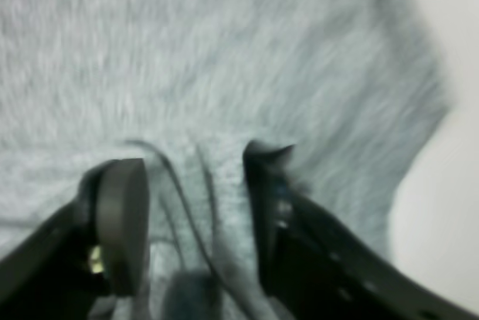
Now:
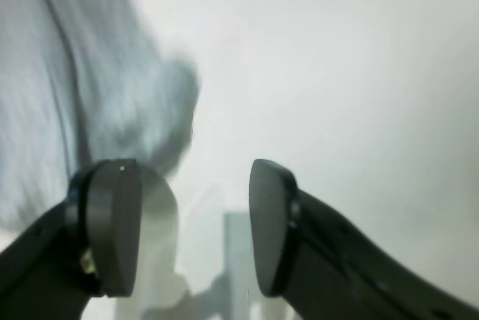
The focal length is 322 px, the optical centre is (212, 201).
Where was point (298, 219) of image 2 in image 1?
on the gripper
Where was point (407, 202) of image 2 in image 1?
out of view
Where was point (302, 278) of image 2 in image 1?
on the gripper
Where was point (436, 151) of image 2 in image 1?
out of view
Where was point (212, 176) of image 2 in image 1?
out of view
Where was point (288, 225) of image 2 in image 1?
on the gripper
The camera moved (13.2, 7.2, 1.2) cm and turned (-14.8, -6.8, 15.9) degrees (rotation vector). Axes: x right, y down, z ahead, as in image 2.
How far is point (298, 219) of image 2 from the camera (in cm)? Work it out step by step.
In image 1: it moves with the camera, so can't triangulate
Depth ≈ 8.1 cm
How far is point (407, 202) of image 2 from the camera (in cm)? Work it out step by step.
In image 1: out of view, so can't triangulate
Depth ≈ 17.7 cm
